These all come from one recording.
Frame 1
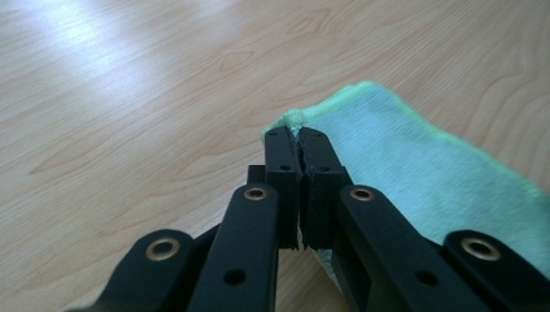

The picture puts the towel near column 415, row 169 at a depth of 5 inches.
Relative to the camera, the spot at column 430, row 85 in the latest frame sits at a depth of 8 inches.
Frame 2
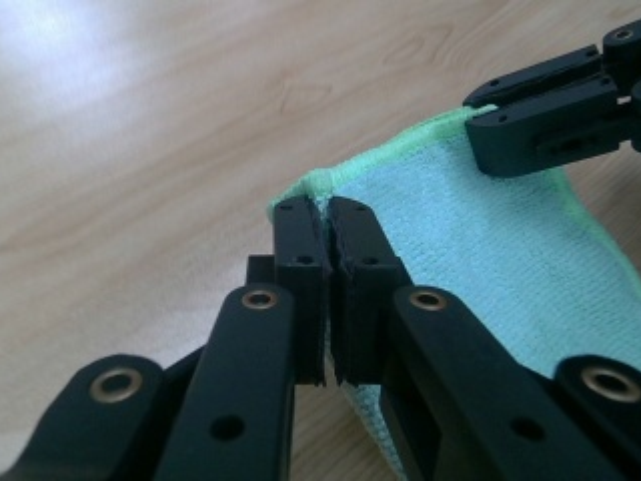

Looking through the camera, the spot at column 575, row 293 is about 5 inches away.
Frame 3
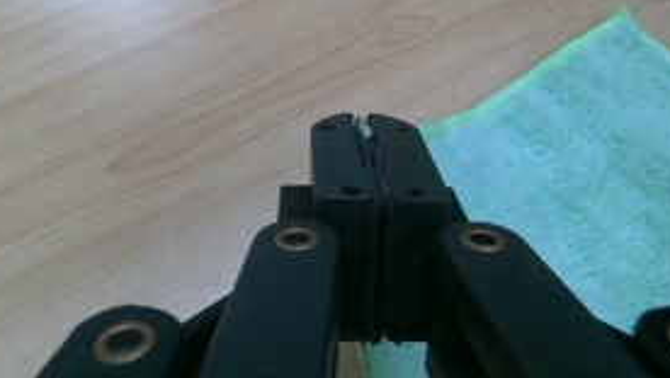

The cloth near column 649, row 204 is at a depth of 8 inches.
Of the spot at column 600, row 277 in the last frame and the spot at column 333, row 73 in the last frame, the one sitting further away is the spot at column 333, row 73 in the last frame.
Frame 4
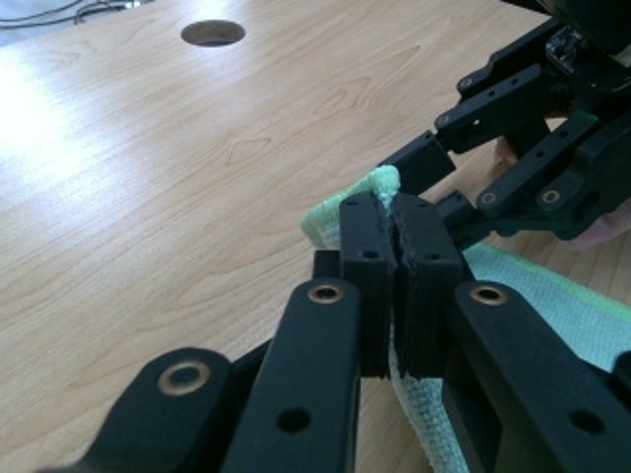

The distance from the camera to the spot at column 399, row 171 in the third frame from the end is 5 inches.
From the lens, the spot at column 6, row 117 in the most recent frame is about 10 inches away.
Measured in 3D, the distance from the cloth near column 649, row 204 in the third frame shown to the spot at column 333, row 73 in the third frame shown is 5 inches.
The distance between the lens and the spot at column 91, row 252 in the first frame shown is 5 inches.
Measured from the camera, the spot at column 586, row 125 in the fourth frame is 5 inches away.
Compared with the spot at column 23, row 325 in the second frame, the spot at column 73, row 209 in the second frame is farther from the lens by 1 inch.
